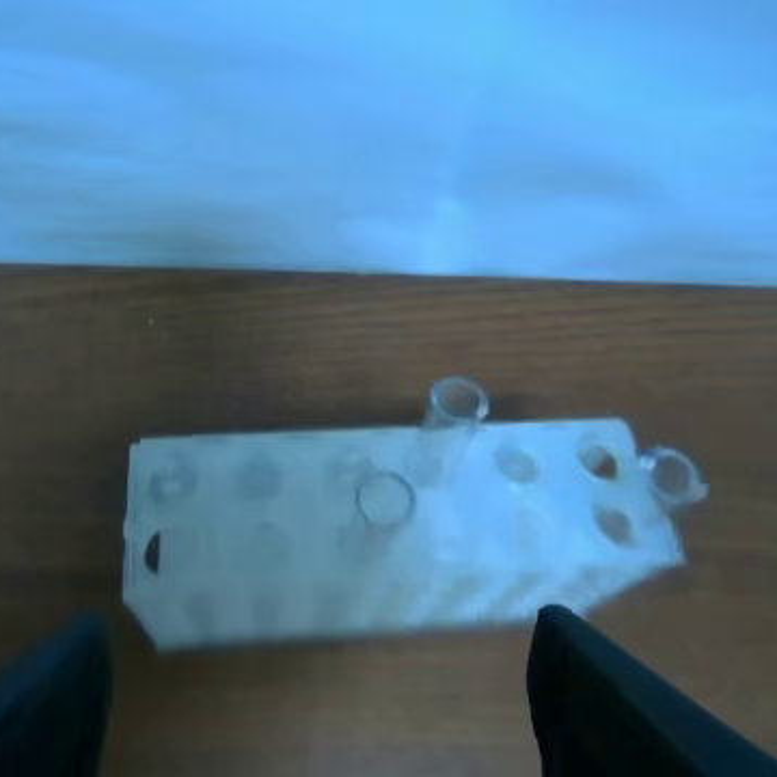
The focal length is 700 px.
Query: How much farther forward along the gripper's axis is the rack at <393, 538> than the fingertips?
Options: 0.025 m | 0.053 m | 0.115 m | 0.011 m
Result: 0.115 m
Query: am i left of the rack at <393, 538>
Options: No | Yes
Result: Yes
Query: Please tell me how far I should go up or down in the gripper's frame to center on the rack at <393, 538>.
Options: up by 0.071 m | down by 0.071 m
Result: down by 0.071 m
